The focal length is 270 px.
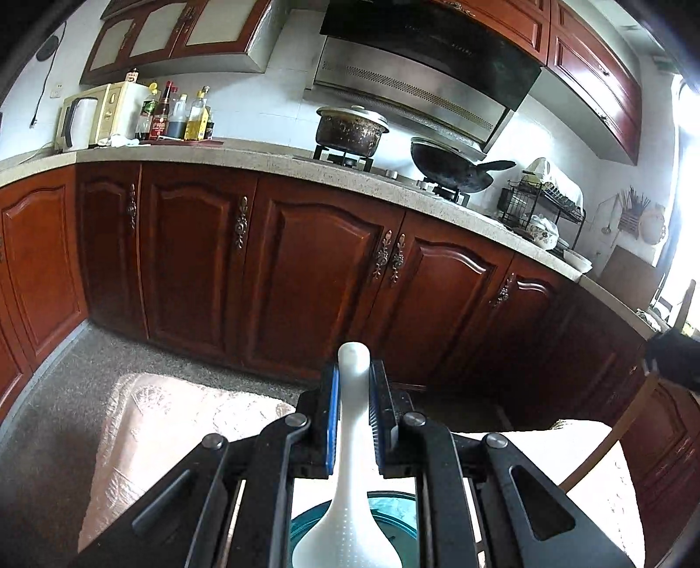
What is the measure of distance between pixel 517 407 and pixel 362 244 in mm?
1027

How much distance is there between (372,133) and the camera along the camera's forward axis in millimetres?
741

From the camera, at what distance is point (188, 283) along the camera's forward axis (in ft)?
2.49

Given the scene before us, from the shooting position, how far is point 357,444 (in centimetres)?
10.5

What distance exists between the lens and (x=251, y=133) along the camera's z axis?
101.9 cm

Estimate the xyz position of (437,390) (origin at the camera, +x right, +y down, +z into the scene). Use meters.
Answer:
(0.368, 0.380, 1.037)

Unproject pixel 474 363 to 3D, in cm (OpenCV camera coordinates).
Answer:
(49.9, 25.4, 97.1)

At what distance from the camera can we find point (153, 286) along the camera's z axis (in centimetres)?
75.5

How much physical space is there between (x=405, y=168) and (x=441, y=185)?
30.3 centimetres

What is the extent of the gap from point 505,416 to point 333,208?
1.20m

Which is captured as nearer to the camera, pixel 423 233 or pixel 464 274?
pixel 423 233

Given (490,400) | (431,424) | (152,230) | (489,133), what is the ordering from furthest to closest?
(490,400) > (489,133) > (152,230) > (431,424)

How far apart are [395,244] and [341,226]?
0.514 feet

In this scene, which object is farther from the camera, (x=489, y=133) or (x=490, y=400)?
(x=490, y=400)

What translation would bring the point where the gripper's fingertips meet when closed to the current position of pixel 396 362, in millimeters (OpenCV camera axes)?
(168, 194, 814)

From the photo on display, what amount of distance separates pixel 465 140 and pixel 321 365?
1.19m

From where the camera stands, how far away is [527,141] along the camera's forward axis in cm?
100.9

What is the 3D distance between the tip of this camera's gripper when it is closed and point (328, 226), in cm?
61.8

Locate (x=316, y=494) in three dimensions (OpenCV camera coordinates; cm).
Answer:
(-3.2, 19.3, 21.3)

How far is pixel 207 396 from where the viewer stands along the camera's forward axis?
0.801 ft

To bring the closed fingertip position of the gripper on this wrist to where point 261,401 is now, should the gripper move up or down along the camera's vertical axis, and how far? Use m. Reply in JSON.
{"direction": "down", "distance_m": 0.075}

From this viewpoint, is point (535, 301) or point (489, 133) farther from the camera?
point (489, 133)

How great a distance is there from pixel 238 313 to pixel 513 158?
4.840ft

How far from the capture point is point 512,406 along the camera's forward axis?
102.9 cm

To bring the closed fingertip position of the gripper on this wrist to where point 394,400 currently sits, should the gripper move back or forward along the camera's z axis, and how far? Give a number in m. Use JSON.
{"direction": "back", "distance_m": 0.039}

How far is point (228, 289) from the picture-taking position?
779 millimetres

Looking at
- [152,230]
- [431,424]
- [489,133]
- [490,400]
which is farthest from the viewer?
[490,400]
